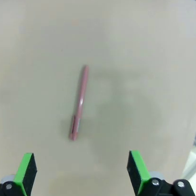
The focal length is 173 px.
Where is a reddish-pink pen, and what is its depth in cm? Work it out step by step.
Location: (80, 104)
Edge pixels: (72, 140), (88, 66)
Size in the image = sqrt((88 - 72)**2 + (140 - 66)**2) = 76 px
Physical size ~ 13.7 cm
Distance from the camera = focal length * physical size / size in the image = 173 * 13.7 / 76 = 31.2 cm
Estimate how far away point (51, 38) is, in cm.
30.2
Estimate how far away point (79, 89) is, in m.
0.314
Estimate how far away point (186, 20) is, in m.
0.306
